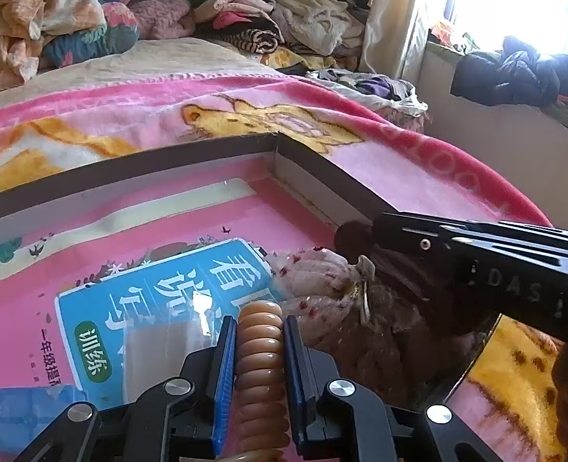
(1) Do you have the sheer speckled hair bow in sight? (Y/N)
Solution: Y.
(2) camera to the spot at <7, 256> distance pls
Solution: 0.153 m.
(3) How far off is the spot at <304, 401> from the spot at <18, 128>?
Solution: 0.439 m.
